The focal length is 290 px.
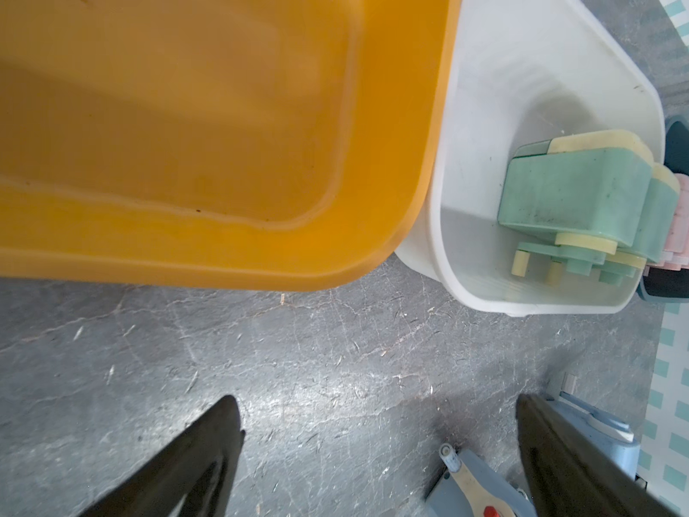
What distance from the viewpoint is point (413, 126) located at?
12.1cm

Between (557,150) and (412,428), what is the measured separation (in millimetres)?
219

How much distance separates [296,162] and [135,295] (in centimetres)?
9.1

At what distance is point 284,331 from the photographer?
0.166 metres

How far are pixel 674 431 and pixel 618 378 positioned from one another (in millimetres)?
274

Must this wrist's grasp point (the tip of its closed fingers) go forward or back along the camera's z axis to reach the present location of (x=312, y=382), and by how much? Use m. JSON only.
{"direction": "forward", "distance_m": 0.081}

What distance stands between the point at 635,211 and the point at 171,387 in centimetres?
29.0

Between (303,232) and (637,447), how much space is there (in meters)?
0.352

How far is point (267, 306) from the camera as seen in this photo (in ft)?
0.524

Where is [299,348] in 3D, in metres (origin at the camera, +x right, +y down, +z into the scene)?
(-0.025, 0.048, 0.171)

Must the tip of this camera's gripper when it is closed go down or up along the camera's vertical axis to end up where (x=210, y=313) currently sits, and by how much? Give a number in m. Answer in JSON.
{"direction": "up", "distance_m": 0.023}

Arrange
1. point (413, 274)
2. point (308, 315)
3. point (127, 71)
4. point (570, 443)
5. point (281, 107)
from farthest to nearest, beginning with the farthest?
point (413, 274) → point (308, 315) → point (281, 107) → point (127, 71) → point (570, 443)

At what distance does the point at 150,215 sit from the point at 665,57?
0.629 metres

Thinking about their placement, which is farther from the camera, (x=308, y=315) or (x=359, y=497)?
(x=359, y=497)

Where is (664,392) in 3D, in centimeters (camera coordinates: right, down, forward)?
(63.3, 24.9, 51.2)

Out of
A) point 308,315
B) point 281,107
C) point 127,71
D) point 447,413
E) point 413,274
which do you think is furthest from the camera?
point 447,413

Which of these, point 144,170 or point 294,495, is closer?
point 144,170

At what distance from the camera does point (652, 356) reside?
466mm

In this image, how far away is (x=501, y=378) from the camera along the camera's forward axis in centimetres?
26.4

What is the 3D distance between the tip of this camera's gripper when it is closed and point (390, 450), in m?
0.144

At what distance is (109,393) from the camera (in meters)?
0.136

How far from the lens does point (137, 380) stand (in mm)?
140

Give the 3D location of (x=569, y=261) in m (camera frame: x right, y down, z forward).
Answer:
(0.162, 0.002, 0.191)

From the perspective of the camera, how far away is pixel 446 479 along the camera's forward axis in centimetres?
23.1

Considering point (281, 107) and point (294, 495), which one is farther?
point (294, 495)

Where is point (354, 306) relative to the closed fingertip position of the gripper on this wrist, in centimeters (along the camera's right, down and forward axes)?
(-0.3, -2.0, 8.7)

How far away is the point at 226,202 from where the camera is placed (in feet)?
0.467
